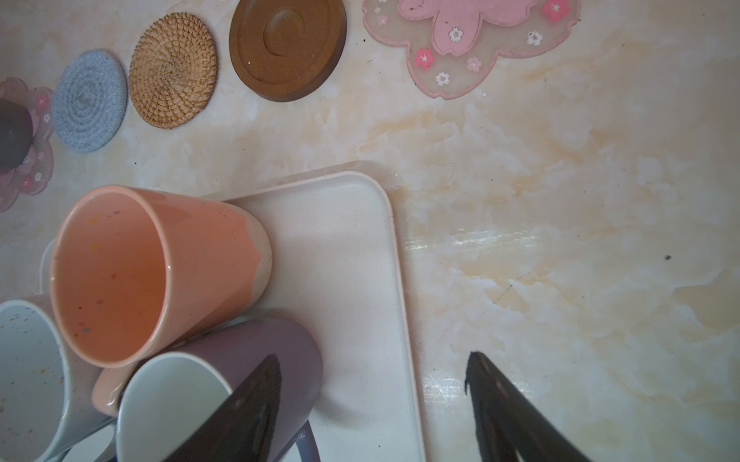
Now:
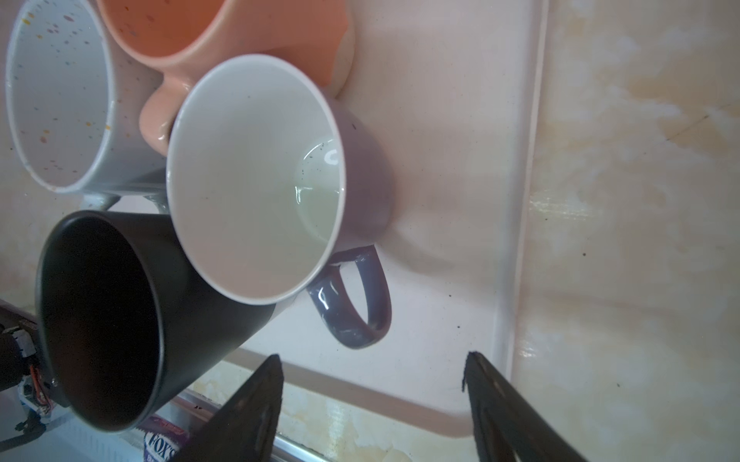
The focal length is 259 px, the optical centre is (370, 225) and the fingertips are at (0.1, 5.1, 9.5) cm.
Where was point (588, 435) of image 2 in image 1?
out of view
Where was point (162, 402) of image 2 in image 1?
out of view
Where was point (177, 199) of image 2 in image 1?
[125, 459]
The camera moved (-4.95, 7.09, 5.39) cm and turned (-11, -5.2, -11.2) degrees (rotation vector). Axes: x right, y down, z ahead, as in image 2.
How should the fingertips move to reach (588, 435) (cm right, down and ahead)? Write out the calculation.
Same point in image 1: out of view, so can't triangulate
Depth ≈ 14.0 cm
Right of the camera ≈ 11.8 cm
Down from the camera ≈ 10.7 cm
From the fingertips = (right, down, depth) - fingertips = (11.8, 10.7, 14.0) - (0.1, 5.1, 9.5) = (11.7, 5.6, 4.5) cm
Between the fingers? no
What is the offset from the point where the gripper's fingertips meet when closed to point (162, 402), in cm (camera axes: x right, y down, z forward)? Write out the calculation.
Same point in image 1: out of view, so can't triangulate
Depth ≈ 10.0 cm
Right of the camera ≈ -8.0 cm
Down from the camera ≈ 6.4 cm
From the fingertips = (right, down, depth) - fingertips = (-8.0, 6.4, 10.0) - (0.1, 5.1, 9.5) = (-8.1, 1.3, 0.5) cm
Between the fingers? no
